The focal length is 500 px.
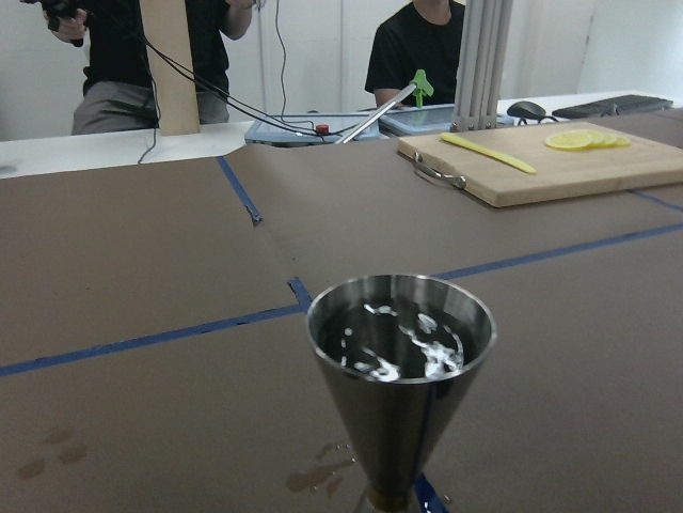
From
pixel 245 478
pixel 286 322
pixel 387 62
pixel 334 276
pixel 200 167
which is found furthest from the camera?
pixel 387 62

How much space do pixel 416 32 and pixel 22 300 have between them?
166.8 cm

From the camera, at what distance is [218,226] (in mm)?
469

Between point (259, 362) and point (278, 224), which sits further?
point (278, 224)

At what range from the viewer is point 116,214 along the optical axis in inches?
19.46

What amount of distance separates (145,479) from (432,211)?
360mm

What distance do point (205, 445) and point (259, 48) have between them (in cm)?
248.3

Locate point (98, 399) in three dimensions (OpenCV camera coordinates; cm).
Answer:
(-13.1, 7.5, 26.6)

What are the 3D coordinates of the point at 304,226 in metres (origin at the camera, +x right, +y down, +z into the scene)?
(-0.035, -0.031, 0.467)

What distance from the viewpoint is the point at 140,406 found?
0.26 m

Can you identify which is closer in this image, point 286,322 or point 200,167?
point 286,322

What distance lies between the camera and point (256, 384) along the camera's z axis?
0.28 m

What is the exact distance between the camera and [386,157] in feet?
2.17

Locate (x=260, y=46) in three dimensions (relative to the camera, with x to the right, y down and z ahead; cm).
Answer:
(-39.8, -104.1, 242.8)

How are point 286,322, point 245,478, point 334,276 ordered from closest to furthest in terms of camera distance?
point 245,478
point 286,322
point 334,276

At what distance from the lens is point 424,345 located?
0.17 m

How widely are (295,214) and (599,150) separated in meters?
0.41

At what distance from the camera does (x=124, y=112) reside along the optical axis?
1362mm

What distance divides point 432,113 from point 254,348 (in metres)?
1.10

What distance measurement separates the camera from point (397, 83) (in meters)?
1.74

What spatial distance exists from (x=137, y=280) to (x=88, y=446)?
162 millimetres

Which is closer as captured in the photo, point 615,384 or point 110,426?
point 110,426

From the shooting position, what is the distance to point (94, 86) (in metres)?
1.40
